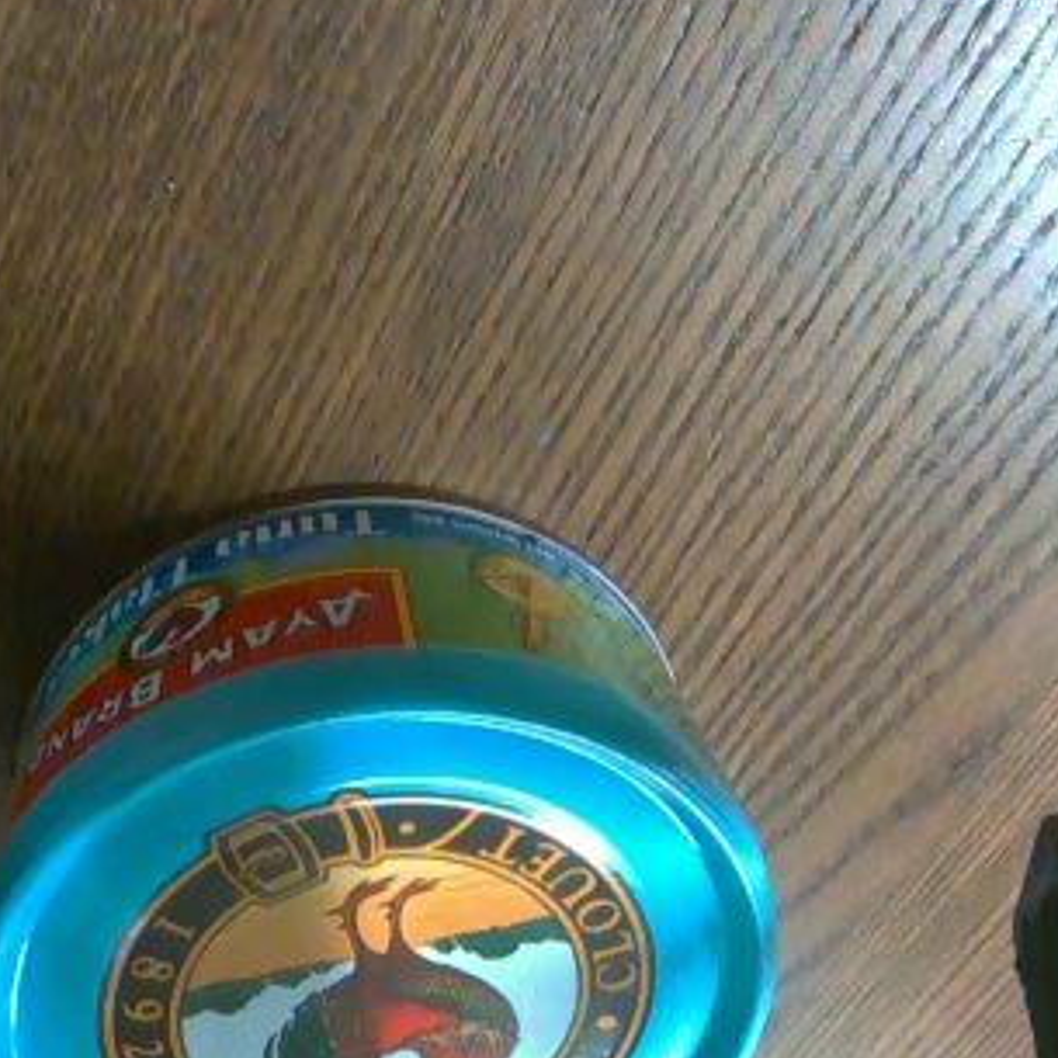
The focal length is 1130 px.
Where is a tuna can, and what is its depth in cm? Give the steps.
Location: (379, 868)
Edge pixels: (15, 792), (730, 792)
Span in the image = 730 − 15 = 715 px
Physical span ≈ 6.0 cm
Depth = focal length × physical span ÷ span in the image = 1130 × 6.0 ÷ 715 = 9.5 cm
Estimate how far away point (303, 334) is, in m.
0.11
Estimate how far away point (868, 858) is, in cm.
14.5
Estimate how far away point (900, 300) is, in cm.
11.5
